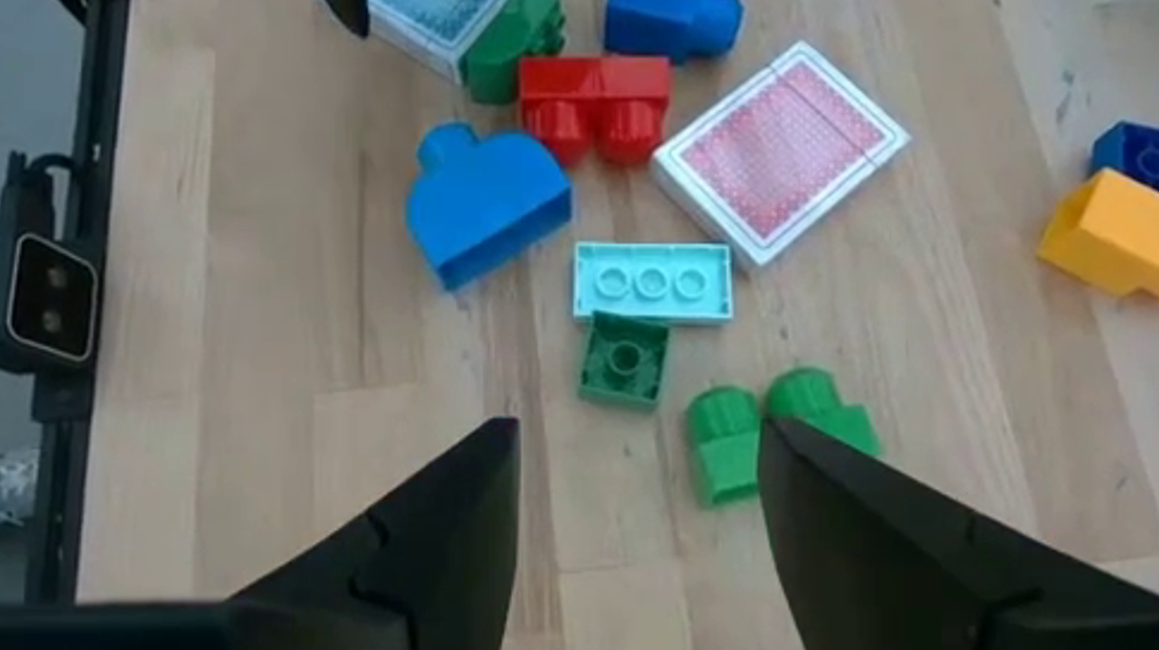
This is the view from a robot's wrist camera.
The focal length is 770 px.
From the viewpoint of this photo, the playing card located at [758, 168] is 32 centimeters away.
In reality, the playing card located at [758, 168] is 6 centimeters wide.
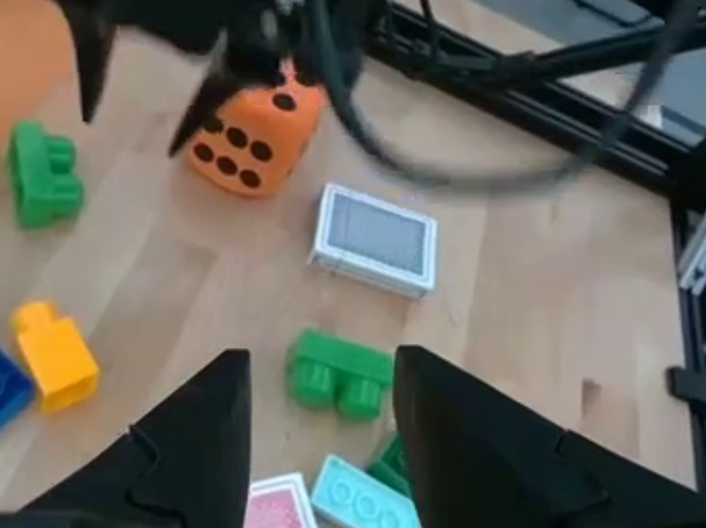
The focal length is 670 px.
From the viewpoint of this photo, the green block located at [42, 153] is 42 centimeters away.
